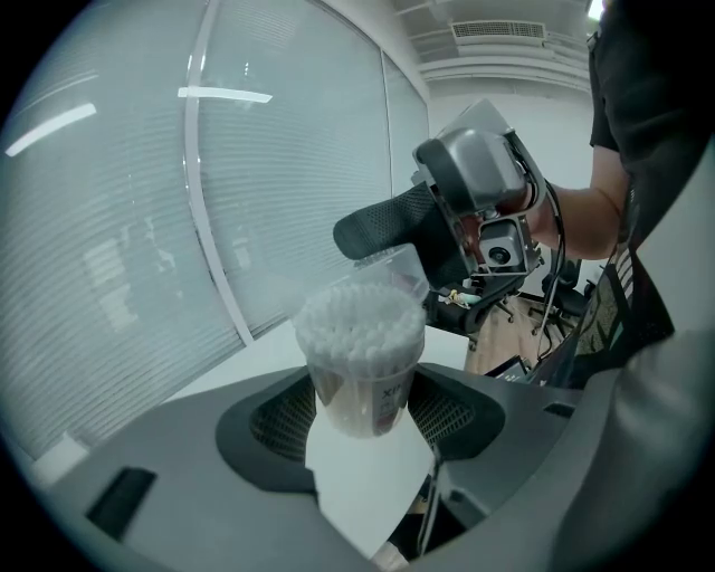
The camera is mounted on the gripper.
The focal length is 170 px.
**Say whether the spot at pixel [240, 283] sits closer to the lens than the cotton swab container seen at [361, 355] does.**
No

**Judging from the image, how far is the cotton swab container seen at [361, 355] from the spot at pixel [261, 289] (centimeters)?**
Around 57.3 centimeters.

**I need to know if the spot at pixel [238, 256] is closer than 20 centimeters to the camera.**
No

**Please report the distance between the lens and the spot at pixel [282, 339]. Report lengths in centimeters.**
Looks like 51.6 centimeters.

